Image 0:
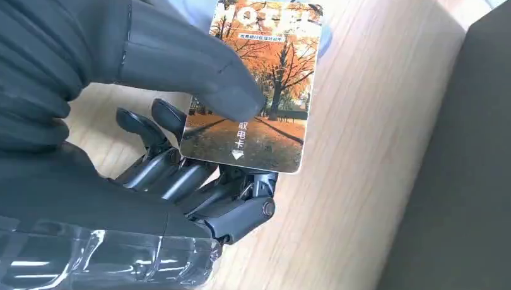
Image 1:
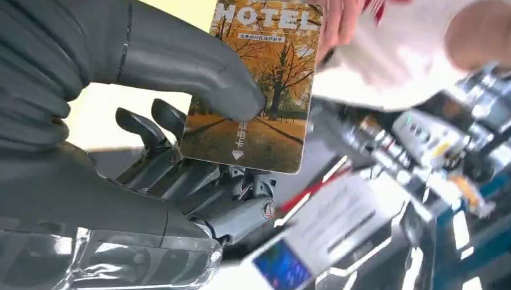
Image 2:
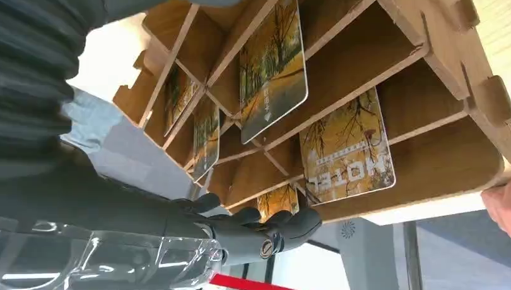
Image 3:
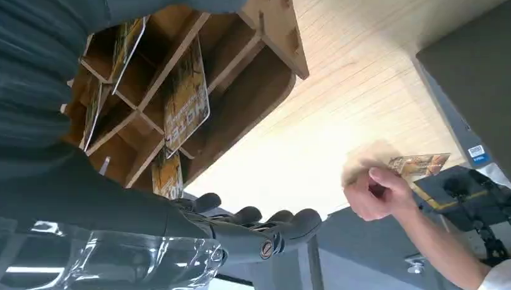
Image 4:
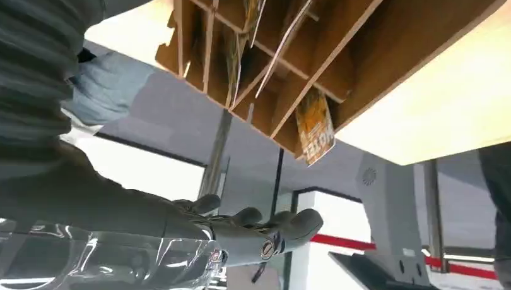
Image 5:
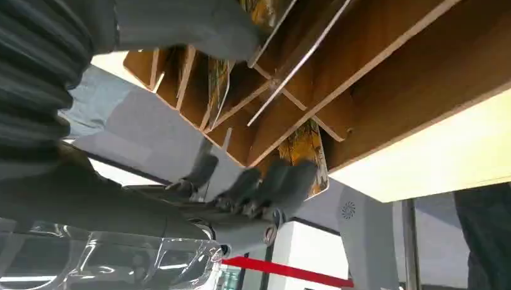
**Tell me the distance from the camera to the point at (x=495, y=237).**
approx. 130.9 centimetres

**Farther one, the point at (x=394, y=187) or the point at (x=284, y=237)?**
the point at (x=284, y=237)

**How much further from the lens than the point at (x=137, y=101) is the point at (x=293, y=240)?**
approx. 161.8 centimetres

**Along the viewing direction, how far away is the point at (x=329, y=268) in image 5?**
approx. 349.2 centimetres

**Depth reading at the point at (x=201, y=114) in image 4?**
approx. 218.2 centimetres

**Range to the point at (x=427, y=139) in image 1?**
approx. 173.9 centimetres

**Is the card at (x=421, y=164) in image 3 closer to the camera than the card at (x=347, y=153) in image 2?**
no

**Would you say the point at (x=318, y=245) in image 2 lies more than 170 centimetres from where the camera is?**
yes

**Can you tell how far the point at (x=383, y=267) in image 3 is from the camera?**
approx. 314.7 centimetres

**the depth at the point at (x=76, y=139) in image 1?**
approx. 48.8 centimetres

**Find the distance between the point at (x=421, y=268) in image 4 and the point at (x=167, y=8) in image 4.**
approx. 136.5 centimetres

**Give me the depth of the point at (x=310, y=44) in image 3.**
approx. 26.3 centimetres

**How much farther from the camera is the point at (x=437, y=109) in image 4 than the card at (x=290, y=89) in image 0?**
25.0 centimetres

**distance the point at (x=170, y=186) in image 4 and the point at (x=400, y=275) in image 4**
approx. 249.5 centimetres

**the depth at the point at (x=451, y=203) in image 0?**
approx. 20.8 centimetres

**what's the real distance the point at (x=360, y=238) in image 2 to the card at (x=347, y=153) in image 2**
approx. 126.8 centimetres

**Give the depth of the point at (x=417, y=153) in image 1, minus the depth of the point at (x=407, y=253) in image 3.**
-103.8 centimetres

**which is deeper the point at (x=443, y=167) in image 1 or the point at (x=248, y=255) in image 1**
the point at (x=443, y=167) in image 1

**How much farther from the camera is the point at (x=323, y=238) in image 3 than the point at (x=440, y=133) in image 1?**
81.7 centimetres

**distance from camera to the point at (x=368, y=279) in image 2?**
approx. 114.0 centimetres

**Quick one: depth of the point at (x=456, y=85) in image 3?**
approx. 18.9 centimetres

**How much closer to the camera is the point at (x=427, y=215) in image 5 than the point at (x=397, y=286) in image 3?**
120.4 centimetres

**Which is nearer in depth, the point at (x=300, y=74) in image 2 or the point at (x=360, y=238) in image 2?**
the point at (x=300, y=74) in image 2

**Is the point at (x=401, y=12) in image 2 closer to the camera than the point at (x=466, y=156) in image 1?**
yes

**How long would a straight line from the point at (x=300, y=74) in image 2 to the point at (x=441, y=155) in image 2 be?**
approx. 7.6 centimetres

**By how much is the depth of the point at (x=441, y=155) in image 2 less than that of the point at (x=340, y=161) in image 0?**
10.1 centimetres

